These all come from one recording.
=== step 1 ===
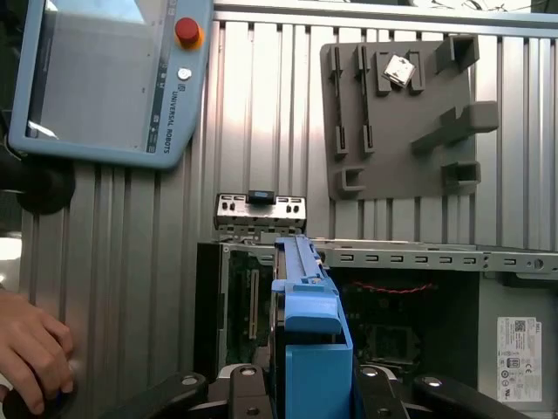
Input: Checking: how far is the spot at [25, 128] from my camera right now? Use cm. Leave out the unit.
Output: 42
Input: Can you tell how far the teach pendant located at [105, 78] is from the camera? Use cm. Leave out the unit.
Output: 44
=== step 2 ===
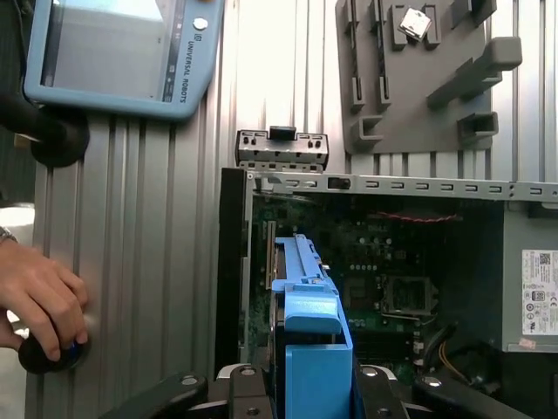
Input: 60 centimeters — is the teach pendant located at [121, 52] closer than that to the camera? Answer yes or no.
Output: yes
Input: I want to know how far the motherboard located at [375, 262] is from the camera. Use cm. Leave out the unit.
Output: 45
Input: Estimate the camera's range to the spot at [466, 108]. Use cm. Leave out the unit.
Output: 48
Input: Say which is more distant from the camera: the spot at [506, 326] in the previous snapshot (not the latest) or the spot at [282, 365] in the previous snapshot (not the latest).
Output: spot at [506, 326] in the previous snapshot (not the latest)
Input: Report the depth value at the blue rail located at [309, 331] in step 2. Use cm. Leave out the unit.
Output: 11
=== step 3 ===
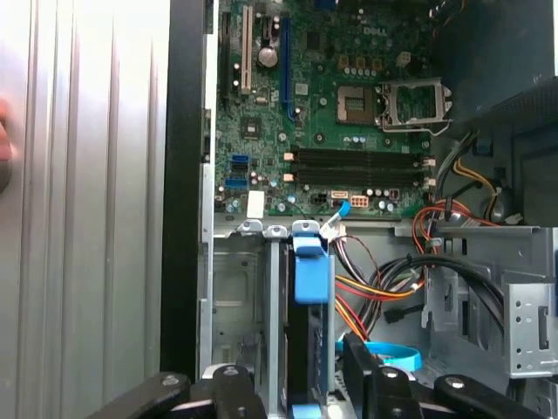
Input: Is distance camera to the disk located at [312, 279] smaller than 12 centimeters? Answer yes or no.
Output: no
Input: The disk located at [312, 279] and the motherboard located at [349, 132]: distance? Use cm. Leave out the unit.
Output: 21
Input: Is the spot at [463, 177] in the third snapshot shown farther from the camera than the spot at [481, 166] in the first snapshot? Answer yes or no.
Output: no
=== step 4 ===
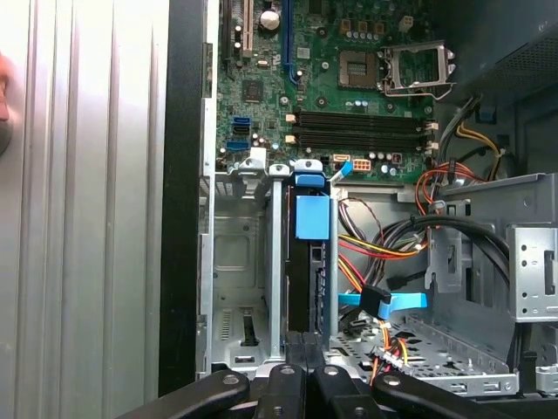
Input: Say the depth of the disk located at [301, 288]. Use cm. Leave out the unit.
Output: 21
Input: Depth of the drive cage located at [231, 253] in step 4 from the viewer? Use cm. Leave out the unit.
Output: 36
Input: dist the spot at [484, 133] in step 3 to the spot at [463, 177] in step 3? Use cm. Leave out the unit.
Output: 5
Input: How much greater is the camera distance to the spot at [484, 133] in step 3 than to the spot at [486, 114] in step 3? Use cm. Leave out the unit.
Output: 5
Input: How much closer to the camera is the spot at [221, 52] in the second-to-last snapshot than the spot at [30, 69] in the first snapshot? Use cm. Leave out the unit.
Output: 8
